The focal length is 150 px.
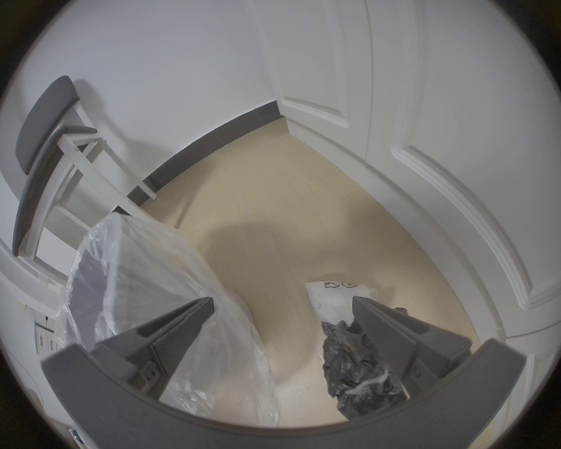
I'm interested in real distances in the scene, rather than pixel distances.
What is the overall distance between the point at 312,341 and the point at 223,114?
835mm

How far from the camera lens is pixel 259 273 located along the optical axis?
295mm

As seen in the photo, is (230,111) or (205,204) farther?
(230,111)

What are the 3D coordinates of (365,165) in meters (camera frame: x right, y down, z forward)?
(0.173, -0.121, 0.270)

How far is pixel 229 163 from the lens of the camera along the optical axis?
55.4 centimetres

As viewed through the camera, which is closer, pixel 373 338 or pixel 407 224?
pixel 373 338

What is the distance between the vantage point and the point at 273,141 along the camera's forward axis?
56.0 centimetres

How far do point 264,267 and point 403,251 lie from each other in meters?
0.27

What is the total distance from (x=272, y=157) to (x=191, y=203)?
32.5cm

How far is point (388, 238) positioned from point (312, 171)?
260 millimetres

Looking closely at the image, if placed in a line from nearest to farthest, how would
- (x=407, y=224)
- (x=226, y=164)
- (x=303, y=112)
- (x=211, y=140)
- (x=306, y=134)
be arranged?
(x=407, y=224) < (x=303, y=112) < (x=306, y=134) < (x=226, y=164) < (x=211, y=140)

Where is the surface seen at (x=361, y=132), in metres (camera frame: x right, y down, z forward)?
(0.143, -0.163, 0.222)

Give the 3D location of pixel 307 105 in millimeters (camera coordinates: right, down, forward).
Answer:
(69, -303, 317)

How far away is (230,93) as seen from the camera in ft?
1.66

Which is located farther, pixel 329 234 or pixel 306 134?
pixel 306 134

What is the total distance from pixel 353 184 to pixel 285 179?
184 mm

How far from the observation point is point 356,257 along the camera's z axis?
25.8 cm

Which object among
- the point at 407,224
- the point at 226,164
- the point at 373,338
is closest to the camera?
the point at 373,338

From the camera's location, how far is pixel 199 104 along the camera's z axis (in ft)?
1.59

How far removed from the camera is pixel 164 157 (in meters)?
0.57

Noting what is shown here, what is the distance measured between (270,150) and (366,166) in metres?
0.36

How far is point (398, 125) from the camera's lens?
0.15m

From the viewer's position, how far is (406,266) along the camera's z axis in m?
0.22
